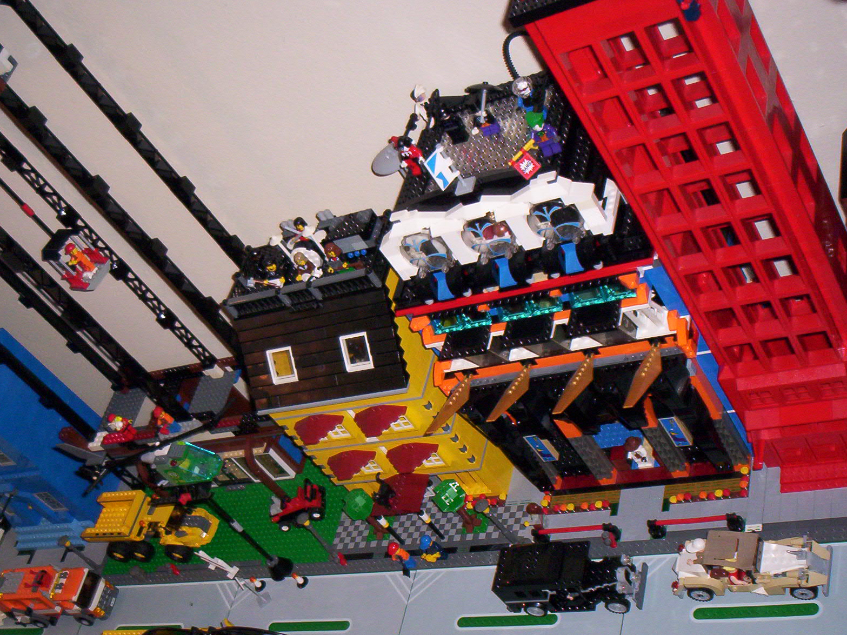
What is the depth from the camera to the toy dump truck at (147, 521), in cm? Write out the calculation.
Edge pixels: (97, 499), (216, 533)
Physical size across the view ≈ 16.5 cm
Apparent size = √((216 − 97)² + (533 − 499)²) = 124 px
Focal length ≈ 1200 px
Depth = focal length × physical size ÷ apparent size = 1200 × 16.5 ÷ 124 = 159.7 cm
